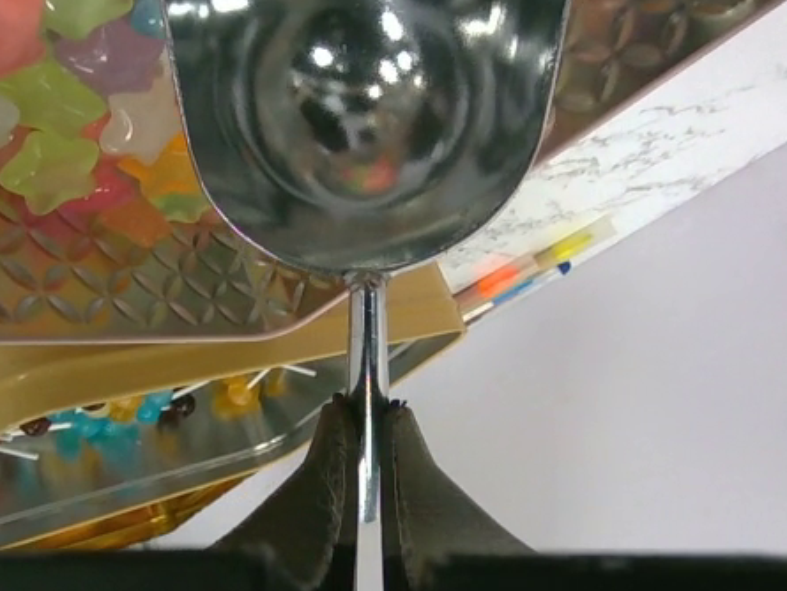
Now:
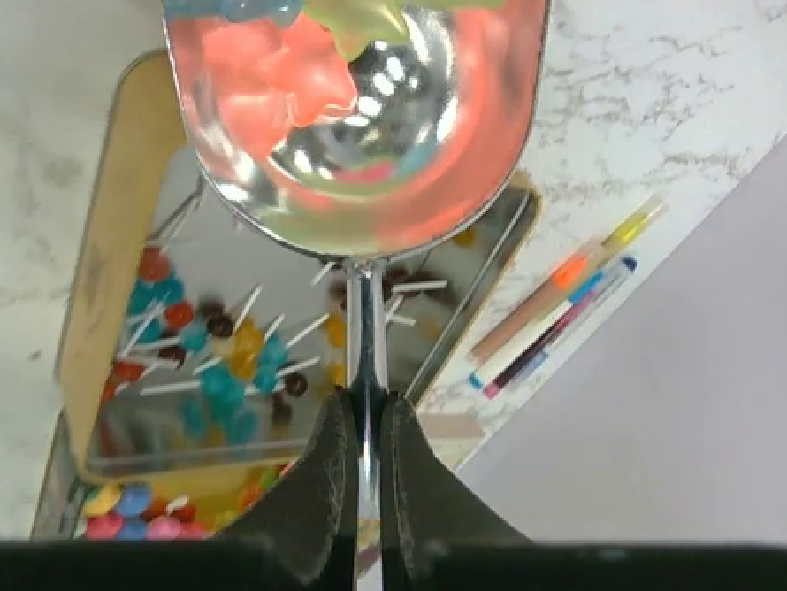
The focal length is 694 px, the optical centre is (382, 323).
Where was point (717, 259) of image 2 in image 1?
[652, 269]
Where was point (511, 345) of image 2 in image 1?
hidden
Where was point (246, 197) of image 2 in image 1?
moved
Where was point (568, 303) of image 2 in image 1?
[491, 304]
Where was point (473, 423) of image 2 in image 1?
hidden
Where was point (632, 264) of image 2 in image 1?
[565, 268]
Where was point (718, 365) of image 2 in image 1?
[622, 379]
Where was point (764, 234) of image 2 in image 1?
[706, 260]
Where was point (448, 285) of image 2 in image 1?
hidden
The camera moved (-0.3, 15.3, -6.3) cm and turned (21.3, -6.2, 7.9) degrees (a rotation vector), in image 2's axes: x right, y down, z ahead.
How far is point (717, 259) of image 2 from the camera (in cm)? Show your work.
Same point in image 1: (652, 269)
Lens distortion: small
With the camera's turn undone = (652, 269) rotated by (-21.3, 6.2, -7.9) degrees = (761, 490)
Shift in y = 490 - 259 = 231 px
Pixels from centre = 490 - 323 = 167 px
Depth = (focal length * move down - pixels from centre * move ahead) / shift = (694 * 15.3 - 167 * (-6.3)) / 231 = (10618.2 - (-1052.1)) / 231 = 11670.3 / 231 = 50.5 cm
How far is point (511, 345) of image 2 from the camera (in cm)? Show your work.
Same point in image 1: hidden, so can't triangulate
Depth ≈ 49.4 cm
